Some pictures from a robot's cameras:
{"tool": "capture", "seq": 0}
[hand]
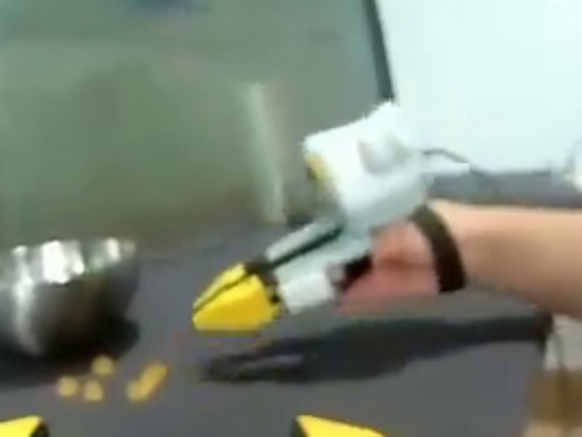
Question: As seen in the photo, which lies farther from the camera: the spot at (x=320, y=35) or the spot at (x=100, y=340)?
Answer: The farther one is the spot at (x=320, y=35).

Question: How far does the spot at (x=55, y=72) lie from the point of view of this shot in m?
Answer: It's 0.692 m away.

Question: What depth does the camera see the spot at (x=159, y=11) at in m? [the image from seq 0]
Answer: That's 0.876 m.

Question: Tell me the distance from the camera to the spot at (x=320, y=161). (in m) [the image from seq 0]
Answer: Close to 0.317 m.

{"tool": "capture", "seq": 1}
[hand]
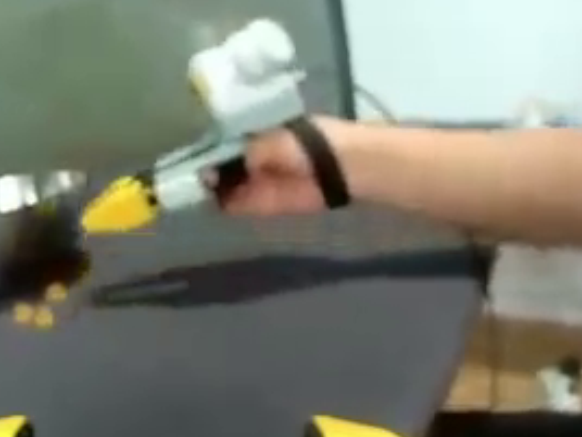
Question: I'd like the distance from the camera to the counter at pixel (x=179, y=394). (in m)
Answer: About 0.231 m.

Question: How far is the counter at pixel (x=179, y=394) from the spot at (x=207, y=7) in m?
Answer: Close to 1.040 m.

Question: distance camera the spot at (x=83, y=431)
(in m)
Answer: Its depth is about 0.195 m.

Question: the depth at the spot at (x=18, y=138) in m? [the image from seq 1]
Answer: 0.683 m from the camera.

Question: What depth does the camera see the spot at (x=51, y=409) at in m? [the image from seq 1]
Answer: I'd estimate 0.209 m.

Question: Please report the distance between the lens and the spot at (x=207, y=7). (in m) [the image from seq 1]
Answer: The spot at (x=207, y=7) sits about 1.054 m away.

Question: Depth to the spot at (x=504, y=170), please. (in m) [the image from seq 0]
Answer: 1.622 m or so.

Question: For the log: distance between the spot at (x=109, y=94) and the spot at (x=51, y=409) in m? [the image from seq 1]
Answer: It comes to 0.757 m.

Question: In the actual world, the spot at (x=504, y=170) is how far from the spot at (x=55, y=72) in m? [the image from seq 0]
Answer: Approximately 1.543 m.

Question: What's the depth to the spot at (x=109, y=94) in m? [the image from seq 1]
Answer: Roughly 0.838 m.

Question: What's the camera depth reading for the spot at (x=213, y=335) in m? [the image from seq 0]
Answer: Roughly 0.420 m from the viewpoint.

